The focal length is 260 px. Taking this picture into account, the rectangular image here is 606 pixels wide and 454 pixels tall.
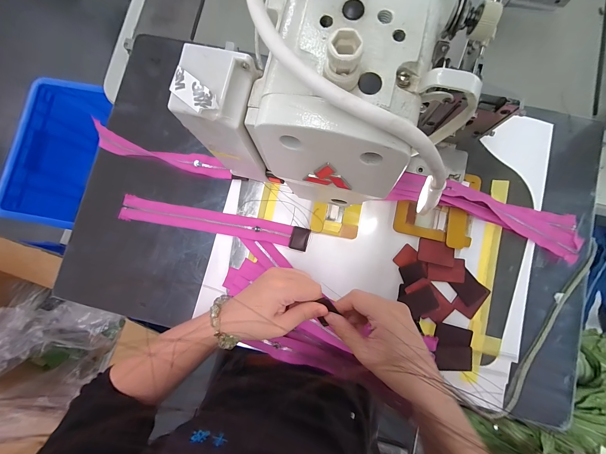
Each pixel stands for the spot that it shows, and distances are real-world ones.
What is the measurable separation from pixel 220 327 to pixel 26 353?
2.338 ft

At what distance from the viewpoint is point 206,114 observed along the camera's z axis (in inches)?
6.03

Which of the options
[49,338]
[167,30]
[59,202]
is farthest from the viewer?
[59,202]

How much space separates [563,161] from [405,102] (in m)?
0.426

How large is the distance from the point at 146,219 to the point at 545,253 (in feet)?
1.993

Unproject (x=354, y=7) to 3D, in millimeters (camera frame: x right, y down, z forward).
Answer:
(29, -123, 143)

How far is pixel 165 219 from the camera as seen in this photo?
1.316 feet

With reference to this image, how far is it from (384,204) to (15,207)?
0.890 m

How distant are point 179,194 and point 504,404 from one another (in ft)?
1.840

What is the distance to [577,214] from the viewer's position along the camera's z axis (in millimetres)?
382

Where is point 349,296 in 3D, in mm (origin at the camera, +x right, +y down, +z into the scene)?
(48, 73, 265)

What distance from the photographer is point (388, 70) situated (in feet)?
0.452

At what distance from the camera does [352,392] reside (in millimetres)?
502

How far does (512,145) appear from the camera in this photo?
1.317 feet

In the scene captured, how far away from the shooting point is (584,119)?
399mm

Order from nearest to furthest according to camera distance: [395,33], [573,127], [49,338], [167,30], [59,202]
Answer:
1. [395,33]
2. [573,127]
3. [167,30]
4. [49,338]
5. [59,202]

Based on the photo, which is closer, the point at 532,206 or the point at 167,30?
the point at 532,206

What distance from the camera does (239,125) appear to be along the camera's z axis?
16.3 centimetres

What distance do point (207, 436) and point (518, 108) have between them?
0.500m

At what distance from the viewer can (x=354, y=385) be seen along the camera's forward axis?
51.0 cm

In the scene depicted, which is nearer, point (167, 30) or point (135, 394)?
point (135, 394)

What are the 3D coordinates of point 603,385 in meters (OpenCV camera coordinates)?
(0.628, 0.332, 0.534)

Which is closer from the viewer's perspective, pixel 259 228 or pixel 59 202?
pixel 259 228
